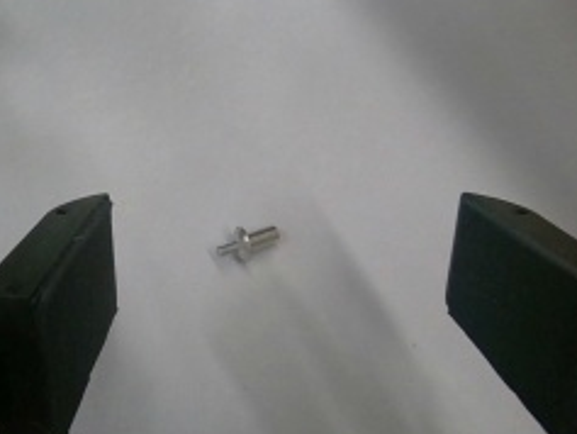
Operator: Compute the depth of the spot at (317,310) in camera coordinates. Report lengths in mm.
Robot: 134 millimetres
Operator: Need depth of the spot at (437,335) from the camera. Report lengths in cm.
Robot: 13.4 centimetres
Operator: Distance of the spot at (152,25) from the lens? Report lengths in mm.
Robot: 164 millimetres
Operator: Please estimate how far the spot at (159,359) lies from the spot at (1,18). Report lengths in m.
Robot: 0.122 metres
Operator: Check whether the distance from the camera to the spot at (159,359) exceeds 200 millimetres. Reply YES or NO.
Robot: NO
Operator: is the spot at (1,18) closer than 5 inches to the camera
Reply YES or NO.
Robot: NO
